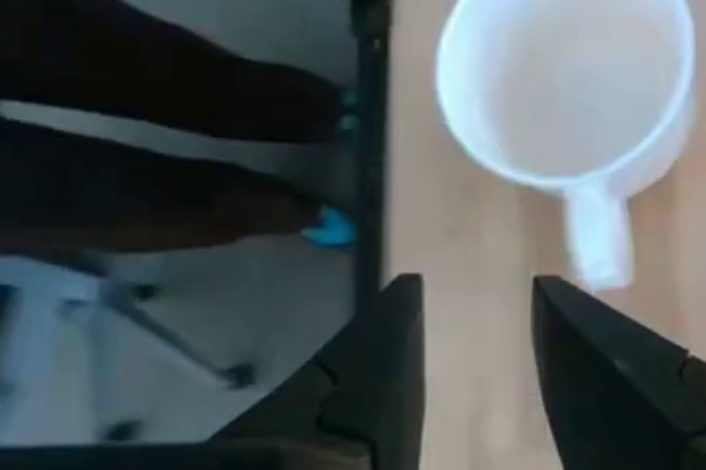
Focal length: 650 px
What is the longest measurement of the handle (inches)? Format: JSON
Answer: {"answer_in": 1.4}
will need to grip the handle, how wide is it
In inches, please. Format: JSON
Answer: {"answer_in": 0.8}
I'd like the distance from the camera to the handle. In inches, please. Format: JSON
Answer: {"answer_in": 8.4}
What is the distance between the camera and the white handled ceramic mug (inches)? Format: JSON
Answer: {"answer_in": 11.1}
